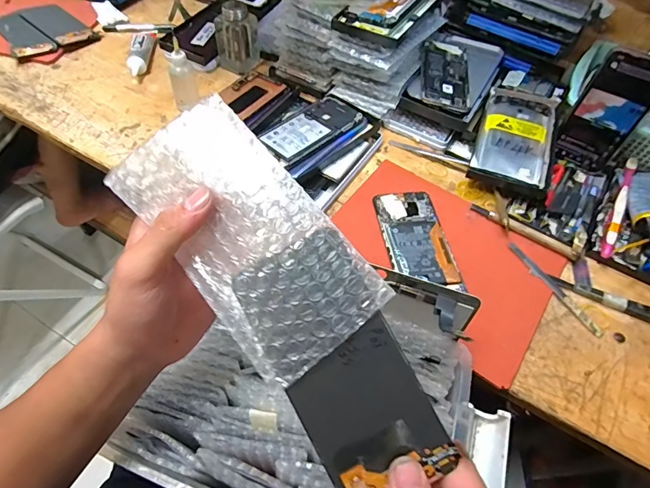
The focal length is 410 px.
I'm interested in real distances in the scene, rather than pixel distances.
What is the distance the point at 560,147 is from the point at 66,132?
0.690m

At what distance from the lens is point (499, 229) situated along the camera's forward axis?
1.657 ft

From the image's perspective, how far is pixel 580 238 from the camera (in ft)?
1.615

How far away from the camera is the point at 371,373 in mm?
237

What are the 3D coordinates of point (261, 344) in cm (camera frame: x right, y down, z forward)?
(-3.7, 5.8, 23.3)

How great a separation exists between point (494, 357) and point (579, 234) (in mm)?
196

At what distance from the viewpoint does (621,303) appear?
45.7 centimetres

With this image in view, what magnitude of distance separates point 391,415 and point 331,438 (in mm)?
37

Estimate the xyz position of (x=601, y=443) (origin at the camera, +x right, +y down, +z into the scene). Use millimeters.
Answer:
(251, 182, 387)

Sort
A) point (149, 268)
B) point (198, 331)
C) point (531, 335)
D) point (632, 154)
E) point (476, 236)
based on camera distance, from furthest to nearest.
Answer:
point (632, 154), point (476, 236), point (531, 335), point (198, 331), point (149, 268)

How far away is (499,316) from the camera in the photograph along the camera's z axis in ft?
1.477

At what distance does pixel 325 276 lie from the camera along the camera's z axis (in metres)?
0.233

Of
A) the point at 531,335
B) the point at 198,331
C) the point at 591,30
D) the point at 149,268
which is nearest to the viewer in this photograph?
the point at 149,268

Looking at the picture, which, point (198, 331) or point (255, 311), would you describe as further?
point (198, 331)

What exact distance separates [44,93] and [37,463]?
1.821ft

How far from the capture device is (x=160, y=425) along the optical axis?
1.096 ft

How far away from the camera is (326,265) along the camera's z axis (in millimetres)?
233

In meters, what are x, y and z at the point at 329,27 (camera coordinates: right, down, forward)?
(0.005, -0.291, 0.544)

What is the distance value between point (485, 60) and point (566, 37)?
0.346 ft

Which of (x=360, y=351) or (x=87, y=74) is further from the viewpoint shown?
(x=87, y=74)

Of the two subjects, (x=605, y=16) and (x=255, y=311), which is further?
(x=605, y=16)

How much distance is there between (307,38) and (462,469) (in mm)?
544

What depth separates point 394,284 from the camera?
1.145 ft
